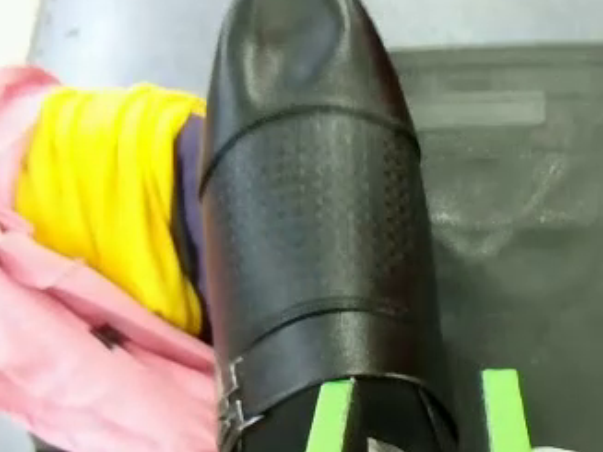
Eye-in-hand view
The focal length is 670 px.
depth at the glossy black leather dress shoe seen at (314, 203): 22 cm.
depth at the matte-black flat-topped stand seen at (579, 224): 25 cm.
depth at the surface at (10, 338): 63 cm.
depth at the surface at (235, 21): 26 cm.
